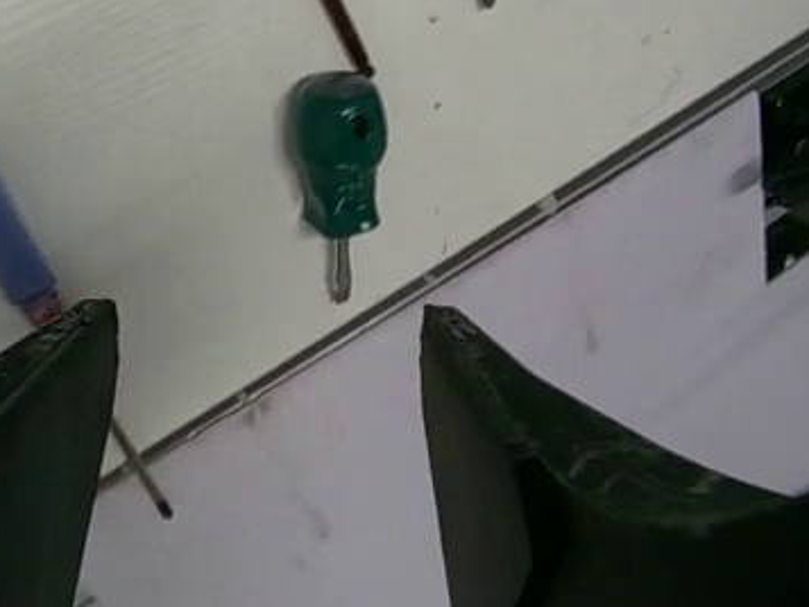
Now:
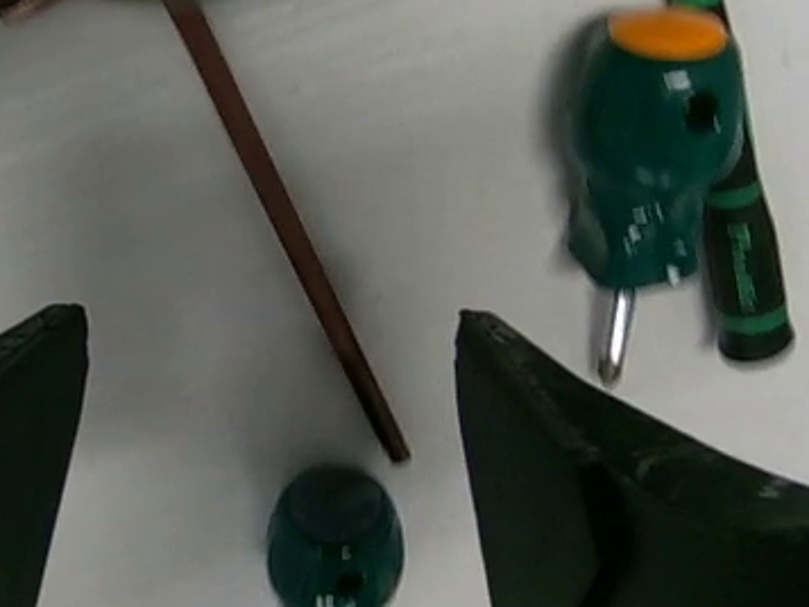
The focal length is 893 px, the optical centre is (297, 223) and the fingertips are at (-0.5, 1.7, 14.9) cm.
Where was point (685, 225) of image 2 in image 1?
out of view
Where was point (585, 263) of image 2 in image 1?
out of view
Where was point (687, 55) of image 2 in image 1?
out of view
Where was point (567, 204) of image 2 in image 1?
out of view
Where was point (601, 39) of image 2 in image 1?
out of view
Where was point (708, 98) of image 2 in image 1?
out of view
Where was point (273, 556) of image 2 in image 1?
[297, 128]
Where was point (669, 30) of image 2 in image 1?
out of view
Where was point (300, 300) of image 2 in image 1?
out of view
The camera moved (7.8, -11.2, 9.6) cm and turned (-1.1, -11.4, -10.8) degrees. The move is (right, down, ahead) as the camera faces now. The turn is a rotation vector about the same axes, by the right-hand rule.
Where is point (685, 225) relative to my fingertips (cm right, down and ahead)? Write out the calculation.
Same point in image 1: out of view, so can't triangulate
Depth by eye: about 18.7 cm
Right of the camera = (x - centre x) * depth / focal length = (685 - 297) * 18.7 / 893 = 8.1 cm
Down from the camera = (y - centre y) * depth / focal length = (225 - 223) * 18.7 / 893 = 0.0 cm
From the fingertips = (right, down, depth) - fingertips = (8.1, 0.0, 18.7) - (-0.5, 1.7, 14.9) = (8.6, -1.7, 3.8) cm
Between the fingers? no
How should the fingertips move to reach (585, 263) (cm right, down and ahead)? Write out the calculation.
Same point in image 1: out of view, so can't triangulate
Depth by eye: about 20.2 cm
Right of the camera = (x - centre x) * depth / focal length = (585 - 297) * 20.2 / 893 = 6.5 cm
Down from the camera = (y - centre y) * depth / focal length = (263 - 223) * 20.2 / 893 = 0.9 cm
From the fingertips = (right, down, depth) - fingertips = (6.5, 0.9, 20.2) - (-0.5, 1.7, 14.9) = (7.0, -0.8, 5.3) cm
Between the fingers? no
